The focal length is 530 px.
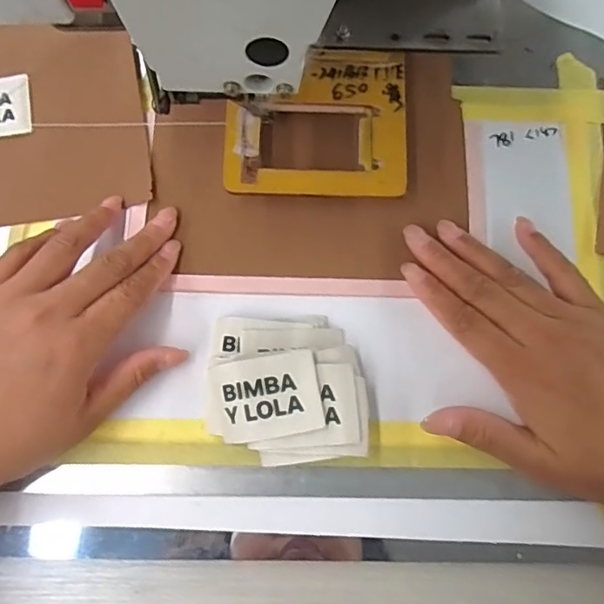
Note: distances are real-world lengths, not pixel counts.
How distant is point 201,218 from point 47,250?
0.285ft

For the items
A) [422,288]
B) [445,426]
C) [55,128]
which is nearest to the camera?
[445,426]

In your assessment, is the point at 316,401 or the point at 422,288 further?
the point at 422,288

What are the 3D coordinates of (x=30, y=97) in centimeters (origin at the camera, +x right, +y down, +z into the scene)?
(-17.0, -12.8, 33.3)

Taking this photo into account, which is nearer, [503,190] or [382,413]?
[382,413]

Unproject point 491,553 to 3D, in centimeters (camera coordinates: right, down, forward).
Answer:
(9.8, 13.1, 27.6)

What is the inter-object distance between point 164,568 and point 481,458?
18.3cm

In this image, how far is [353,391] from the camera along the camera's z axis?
0.897 ft

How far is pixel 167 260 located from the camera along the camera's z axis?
304 mm

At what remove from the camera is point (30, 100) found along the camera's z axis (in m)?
0.333

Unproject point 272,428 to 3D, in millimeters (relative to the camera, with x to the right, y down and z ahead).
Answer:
(-15, 64, 266)

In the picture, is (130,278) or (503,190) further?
(503,190)

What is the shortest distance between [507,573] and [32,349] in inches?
10.43

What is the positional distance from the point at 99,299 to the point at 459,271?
0.633ft

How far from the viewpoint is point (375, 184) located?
0.999 feet

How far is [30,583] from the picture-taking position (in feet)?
0.946

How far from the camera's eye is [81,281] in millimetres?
267

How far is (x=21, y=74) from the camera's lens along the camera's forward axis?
1.094ft

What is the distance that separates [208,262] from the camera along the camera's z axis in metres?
0.313

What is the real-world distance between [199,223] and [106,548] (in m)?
0.184

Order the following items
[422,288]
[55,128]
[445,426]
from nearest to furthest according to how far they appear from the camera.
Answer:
1. [445,426]
2. [422,288]
3. [55,128]

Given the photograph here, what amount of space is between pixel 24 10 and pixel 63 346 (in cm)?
14.0

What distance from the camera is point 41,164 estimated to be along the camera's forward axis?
33.0cm
